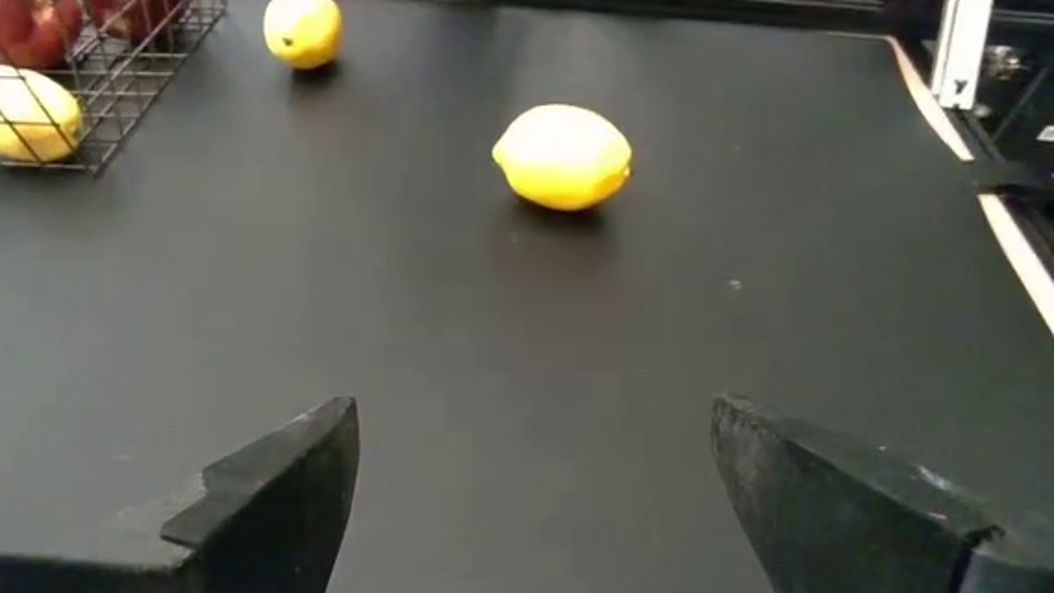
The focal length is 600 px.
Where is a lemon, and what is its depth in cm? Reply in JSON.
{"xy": [10, 113], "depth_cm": 32.7}
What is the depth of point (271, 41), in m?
0.409
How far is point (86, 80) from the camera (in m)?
0.419
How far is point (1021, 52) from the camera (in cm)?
47.4
